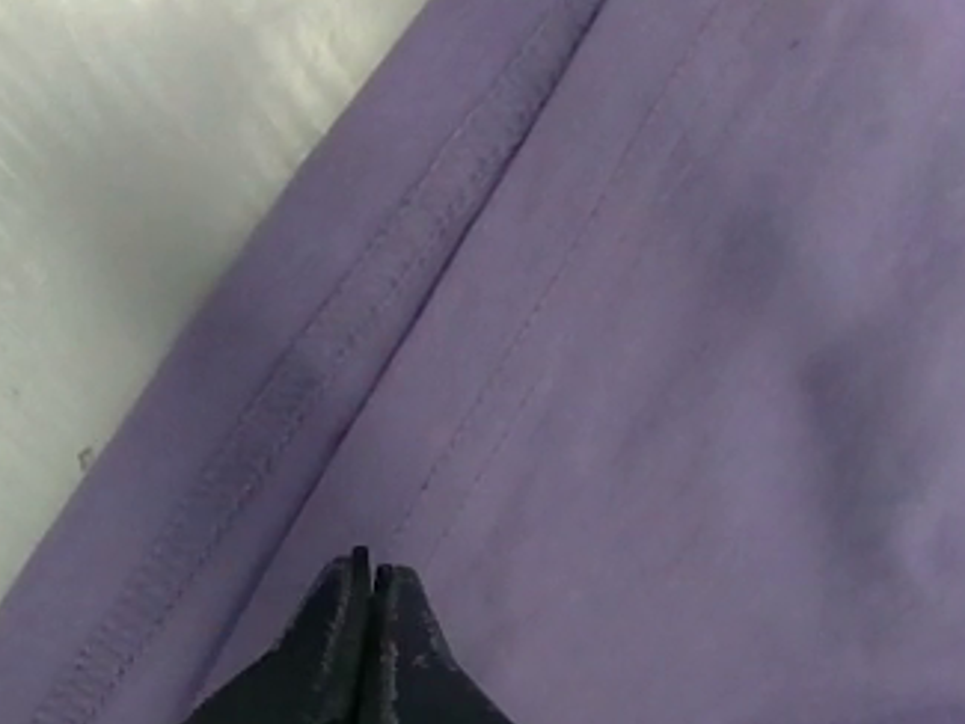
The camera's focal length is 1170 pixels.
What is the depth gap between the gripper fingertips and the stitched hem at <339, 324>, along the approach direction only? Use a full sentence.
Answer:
Along the tool axis, the stitched hem at <339, 324> sits beyond the tool tip by 26 mm.
